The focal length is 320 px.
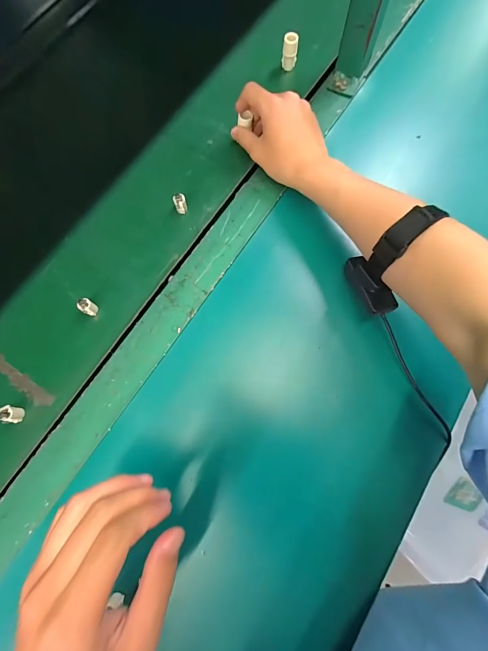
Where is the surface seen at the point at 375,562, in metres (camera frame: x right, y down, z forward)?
(0.124, 0.223, 0.303)

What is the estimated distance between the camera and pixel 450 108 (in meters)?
0.53

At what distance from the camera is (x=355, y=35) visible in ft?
1.33

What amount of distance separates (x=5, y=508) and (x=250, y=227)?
400 millimetres

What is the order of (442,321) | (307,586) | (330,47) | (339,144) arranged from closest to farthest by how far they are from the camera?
1. (442,321)
2. (307,586)
3. (330,47)
4. (339,144)

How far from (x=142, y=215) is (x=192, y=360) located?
7.91 inches

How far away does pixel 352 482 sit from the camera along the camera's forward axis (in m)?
0.33

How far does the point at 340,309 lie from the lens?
0.37 metres

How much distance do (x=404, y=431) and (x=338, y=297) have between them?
0.527 ft

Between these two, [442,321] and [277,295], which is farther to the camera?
[277,295]

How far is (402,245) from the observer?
0.902ft

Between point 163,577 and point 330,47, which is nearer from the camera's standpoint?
point 163,577

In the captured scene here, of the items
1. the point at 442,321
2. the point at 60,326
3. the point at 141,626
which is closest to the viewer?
the point at 141,626

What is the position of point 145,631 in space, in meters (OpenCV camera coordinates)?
(-0.056, 0.174, 0.182)

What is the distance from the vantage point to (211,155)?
17.24 inches

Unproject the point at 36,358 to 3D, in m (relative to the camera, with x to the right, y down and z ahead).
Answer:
(-0.238, 0.038, 0.368)

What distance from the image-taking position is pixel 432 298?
0.27 meters

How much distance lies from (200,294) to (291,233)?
0.14 m

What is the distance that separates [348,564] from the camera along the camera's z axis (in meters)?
0.30

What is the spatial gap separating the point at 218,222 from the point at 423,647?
0.41 metres

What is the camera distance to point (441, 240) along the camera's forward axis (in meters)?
0.26

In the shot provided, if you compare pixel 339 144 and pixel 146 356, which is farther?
pixel 339 144

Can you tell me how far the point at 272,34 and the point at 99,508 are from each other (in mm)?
638
